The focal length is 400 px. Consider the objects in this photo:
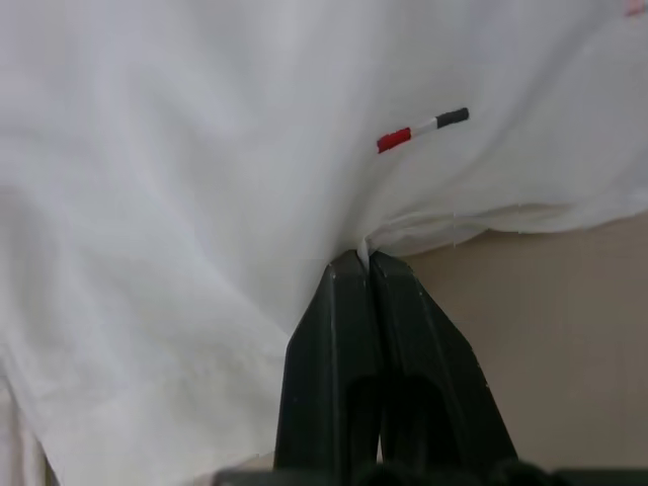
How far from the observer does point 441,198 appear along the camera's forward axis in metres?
0.096

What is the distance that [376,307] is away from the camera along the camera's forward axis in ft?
0.242

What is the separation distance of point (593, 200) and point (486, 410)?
0.238 ft

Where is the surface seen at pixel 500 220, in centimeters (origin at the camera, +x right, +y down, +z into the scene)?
(4.4, -0.6, 10.1)

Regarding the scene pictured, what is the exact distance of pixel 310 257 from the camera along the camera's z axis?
9.0 centimetres

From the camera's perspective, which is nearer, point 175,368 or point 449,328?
point 449,328

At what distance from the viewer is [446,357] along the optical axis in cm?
6.3

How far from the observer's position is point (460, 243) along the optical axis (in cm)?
10.2

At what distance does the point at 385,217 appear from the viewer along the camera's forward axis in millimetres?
93

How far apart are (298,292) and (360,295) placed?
0.024 metres

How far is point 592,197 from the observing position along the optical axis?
0.102 m

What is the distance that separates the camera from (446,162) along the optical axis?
3.69 inches

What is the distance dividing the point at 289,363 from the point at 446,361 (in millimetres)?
25

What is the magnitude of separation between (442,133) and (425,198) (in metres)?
0.016

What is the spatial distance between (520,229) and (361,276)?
0.052 meters

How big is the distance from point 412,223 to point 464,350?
3.8cm

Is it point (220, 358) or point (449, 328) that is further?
point (220, 358)

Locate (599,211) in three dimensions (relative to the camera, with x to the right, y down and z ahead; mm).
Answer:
(72, -9, 104)

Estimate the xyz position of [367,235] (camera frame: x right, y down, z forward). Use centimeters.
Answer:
(0.9, -0.2, 9.1)

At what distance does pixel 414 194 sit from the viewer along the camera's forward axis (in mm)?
94
